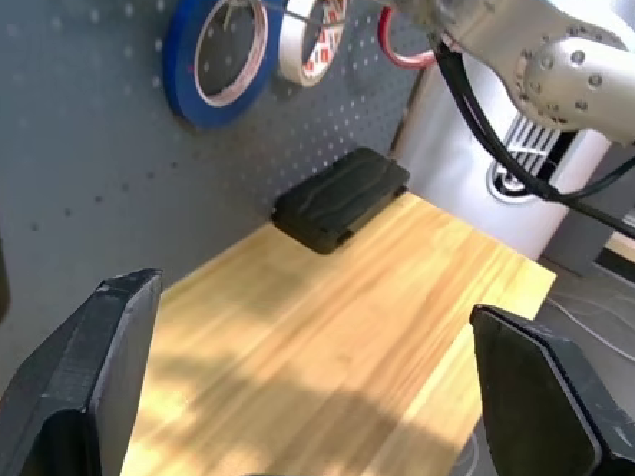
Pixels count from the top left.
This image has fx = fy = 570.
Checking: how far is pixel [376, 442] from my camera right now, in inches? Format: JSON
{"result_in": 17.2}

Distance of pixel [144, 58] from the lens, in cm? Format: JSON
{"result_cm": 35.4}

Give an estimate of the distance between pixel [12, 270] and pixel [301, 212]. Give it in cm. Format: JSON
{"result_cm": 32.0}

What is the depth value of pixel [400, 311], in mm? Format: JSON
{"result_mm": 570}

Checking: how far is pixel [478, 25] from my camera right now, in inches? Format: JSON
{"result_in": 10.0}

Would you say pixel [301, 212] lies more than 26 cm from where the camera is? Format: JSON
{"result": true}

